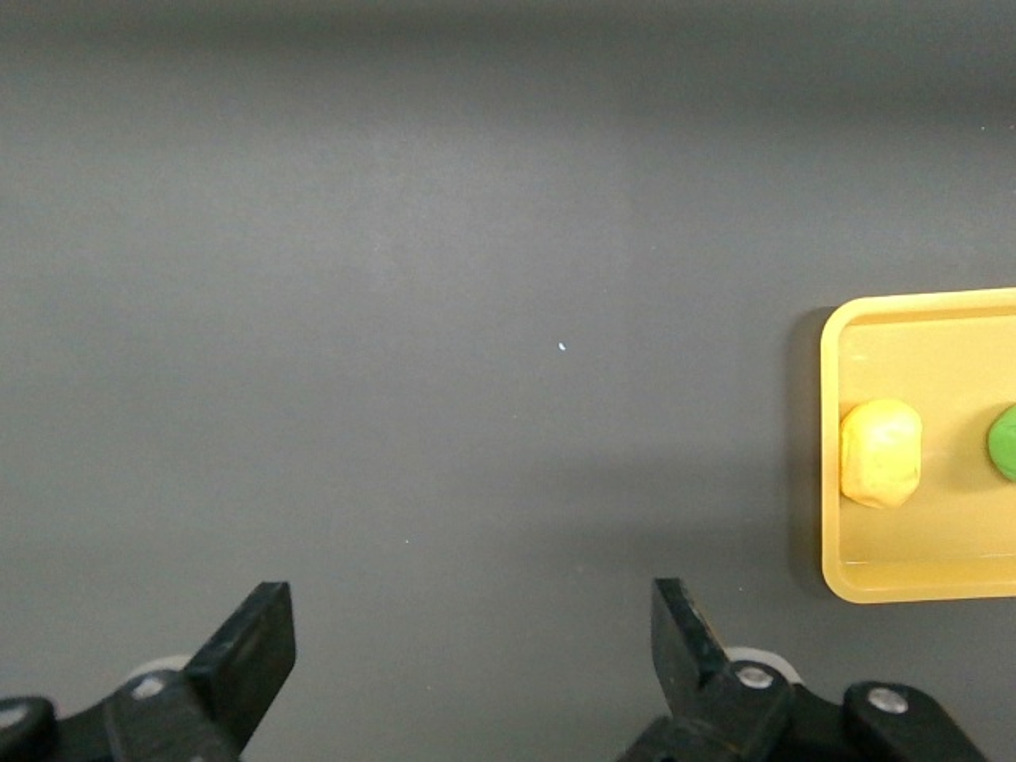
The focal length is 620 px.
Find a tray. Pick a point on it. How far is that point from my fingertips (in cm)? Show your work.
Where the fingertips would meet: pixel (474, 620), depth: about 16.4 cm
Tray: pixel (937, 353), depth: about 53.1 cm
Forward = object depth - fingertip depth = 53.1 - 16.4 = 36.7 cm
Right of the fingertips: about 38.0 cm
Down from the fingertips: about -9.2 cm
Straight-line distance = sqrt(forward^2 + right^2 + down^2) = sqrt(36.7^2 + 38.0^2 + (-9.2)^2) = 53.6 cm
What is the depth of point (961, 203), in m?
0.517
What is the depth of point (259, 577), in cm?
57.2
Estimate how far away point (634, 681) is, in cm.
57.4
